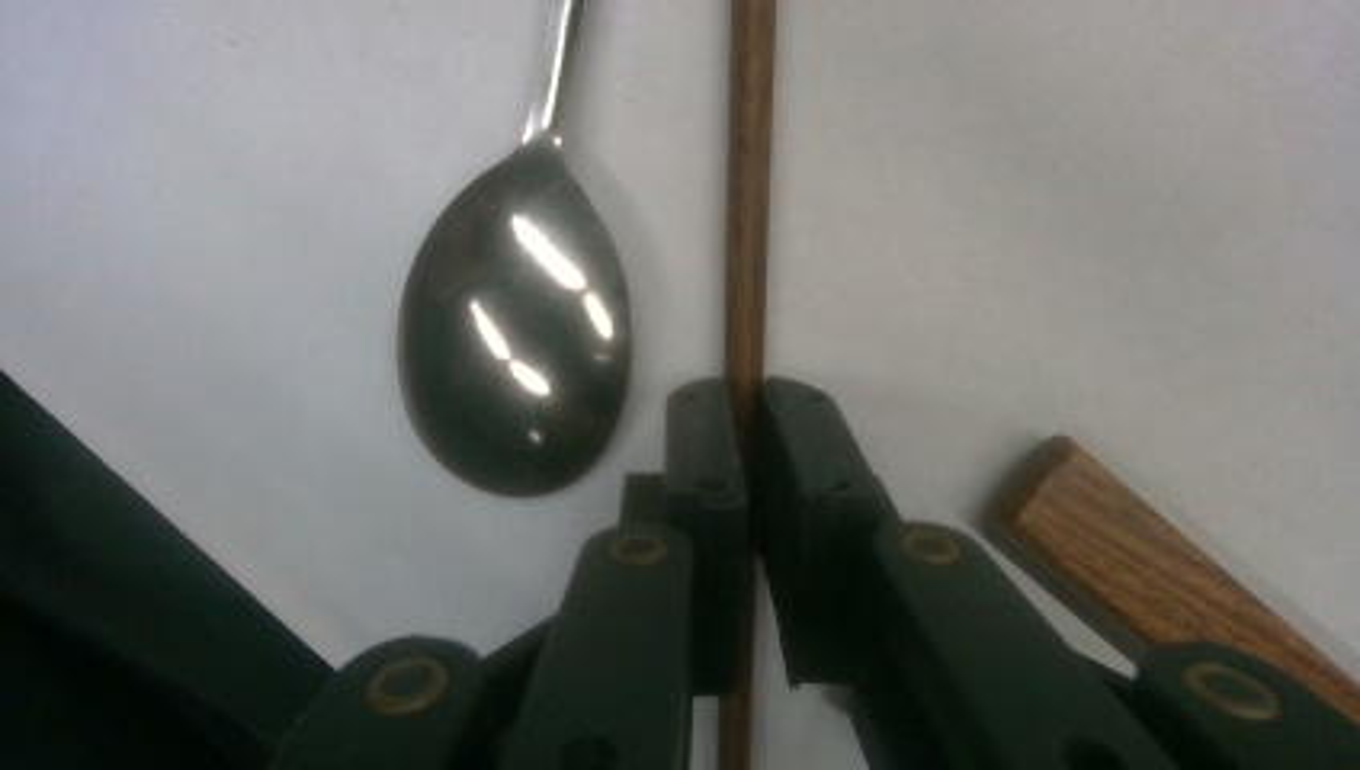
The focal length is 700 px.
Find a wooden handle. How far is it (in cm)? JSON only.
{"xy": [1127, 547], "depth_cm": 9.9}
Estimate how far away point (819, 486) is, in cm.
6.8
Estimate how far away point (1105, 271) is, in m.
0.106
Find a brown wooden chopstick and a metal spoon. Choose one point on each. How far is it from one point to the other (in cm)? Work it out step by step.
Brown wooden chopstick: pixel (745, 194), depth ≈ 10.7 cm
Metal spoon: pixel (518, 357), depth ≈ 10.6 cm
Difference across the image ≈ 4.3 cm
Depth difference = 10.7 - 10.6 = 0.1 cm
Distance = √(difference across the image² + depth difference²) = √(4.3² + 0.1²) = 4.3 cm
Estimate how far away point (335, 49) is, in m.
0.112
